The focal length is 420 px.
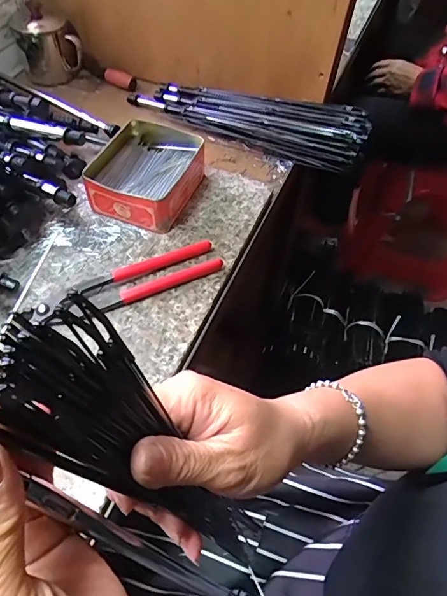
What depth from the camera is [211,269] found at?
424mm

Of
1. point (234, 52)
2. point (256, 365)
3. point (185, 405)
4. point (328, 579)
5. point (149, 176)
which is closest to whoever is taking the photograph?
point (185, 405)

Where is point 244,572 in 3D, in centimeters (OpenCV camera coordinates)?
(2.0, 26.3, 40.1)

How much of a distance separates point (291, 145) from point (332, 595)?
480 mm

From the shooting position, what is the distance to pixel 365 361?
102.2cm

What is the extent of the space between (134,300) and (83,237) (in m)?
0.103

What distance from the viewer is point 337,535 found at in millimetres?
375

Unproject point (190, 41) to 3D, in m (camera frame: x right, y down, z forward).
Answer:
(-0.048, -0.372, 0.606)

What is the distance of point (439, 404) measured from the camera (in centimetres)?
30.2

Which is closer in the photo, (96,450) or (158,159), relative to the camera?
(96,450)

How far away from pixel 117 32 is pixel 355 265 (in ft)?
3.793

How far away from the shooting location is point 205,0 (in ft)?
1.812

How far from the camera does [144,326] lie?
39.0 centimetres

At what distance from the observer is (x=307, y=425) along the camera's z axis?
0.779 ft

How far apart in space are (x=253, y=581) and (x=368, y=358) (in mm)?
720

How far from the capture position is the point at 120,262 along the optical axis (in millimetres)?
433

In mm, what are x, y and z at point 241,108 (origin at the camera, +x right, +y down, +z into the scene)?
(25, -261, 575)

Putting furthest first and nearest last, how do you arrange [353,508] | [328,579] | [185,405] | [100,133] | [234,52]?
[234,52] > [100,133] > [353,508] > [328,579] > [185,405]

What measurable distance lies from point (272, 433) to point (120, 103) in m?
0.589

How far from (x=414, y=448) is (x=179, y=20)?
1.999 feet

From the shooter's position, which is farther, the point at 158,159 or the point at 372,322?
the point at 372,322

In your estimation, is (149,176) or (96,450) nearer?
(96,450)

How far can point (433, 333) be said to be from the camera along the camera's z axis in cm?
116.2
